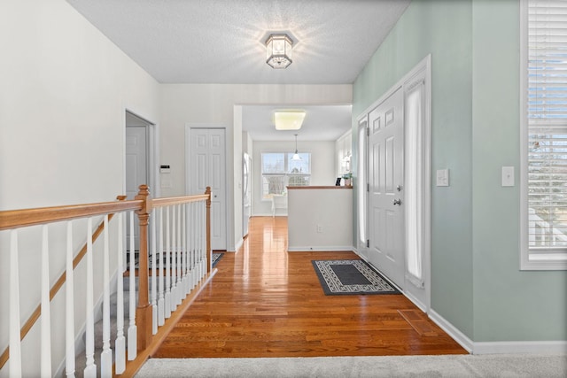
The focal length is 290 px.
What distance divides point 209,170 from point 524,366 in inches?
162

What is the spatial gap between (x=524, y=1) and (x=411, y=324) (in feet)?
7.30

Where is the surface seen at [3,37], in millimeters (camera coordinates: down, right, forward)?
(-998, -1840, 1920)

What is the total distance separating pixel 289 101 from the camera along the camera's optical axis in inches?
178

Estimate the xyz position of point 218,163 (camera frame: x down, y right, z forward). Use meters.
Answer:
(-0.41, -1.03, 4.61)

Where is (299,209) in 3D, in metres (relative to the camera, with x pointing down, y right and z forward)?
(0.32, 0.26, 4.61)

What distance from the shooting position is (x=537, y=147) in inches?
69.9

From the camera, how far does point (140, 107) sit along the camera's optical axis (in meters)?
3.90

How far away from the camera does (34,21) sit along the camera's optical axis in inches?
85.0

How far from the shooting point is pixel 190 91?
14.9ft

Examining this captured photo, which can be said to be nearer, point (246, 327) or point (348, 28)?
point (246, 327)

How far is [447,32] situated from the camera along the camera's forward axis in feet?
6.49

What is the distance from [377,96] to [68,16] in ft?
10.3

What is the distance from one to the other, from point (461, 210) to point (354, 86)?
3.10 meters

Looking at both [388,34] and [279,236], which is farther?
[279,236]

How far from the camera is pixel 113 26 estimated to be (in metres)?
2.90

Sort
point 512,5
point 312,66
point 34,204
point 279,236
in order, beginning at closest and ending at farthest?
point 512,5 → point 34,204 → point 312,66 → point 279,236

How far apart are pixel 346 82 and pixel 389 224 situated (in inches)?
96.4

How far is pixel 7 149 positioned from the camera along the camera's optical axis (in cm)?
196

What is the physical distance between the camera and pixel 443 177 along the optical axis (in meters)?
2.03

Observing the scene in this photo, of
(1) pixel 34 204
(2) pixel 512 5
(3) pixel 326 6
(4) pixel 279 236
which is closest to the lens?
(2) pixel 512 5

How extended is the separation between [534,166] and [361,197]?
8.10ft

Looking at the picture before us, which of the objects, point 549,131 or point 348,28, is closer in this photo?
point 549,131
